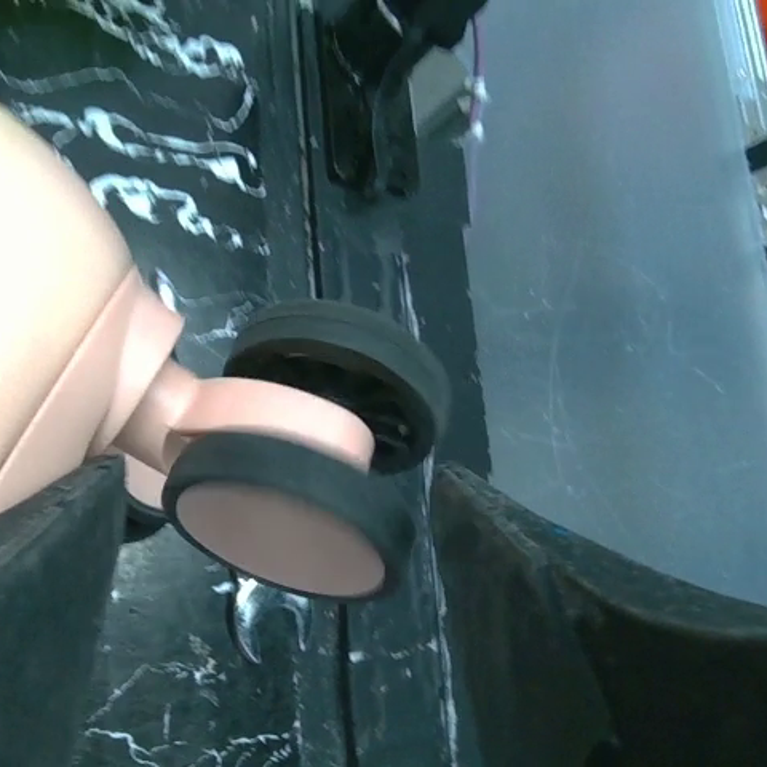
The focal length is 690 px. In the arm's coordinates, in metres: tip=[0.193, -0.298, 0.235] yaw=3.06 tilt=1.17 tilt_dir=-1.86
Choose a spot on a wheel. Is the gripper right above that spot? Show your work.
Wheel: at (302, 523)
Going straight down, the gripper lands at: (272, 472)
Gap right in the image: about 0.003 m
Gap up in the image: about -0.011 m
Image right, in the arm's axes = (cos(yaw), sin(yaw)) = (cos(3.06), sin(3.06)) = (-0.997, 0.082)
Image up, in the arm's axes = (-sin(yaw), cos(yaw)) = (-0.082, -0.997)
Move = gap right * image right + gap up * image up = 0.003 * (-0.997, 0.082) + (-0.011) * (-0.082, -0.997) = (-0.002, 0.011) m
Target = tip + move = (0.193, -0.298) + (-0.002, 0.011) = (0.191, -0.287) m
Distance to move = sqrt((-0.002)^2 + 0.011^2) = 0.011 m
Lined up (within 0.02 m)? 0.011 < 0.02, so yes
